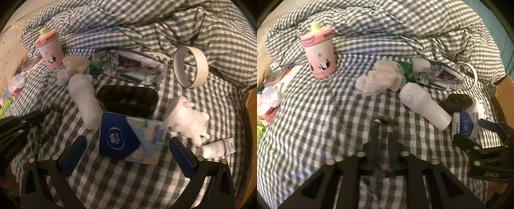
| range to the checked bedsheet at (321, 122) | 14.7 cm |
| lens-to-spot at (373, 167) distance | 6.3 cm |
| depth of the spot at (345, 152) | 12.3 cm |
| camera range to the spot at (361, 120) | 15.3 cm |
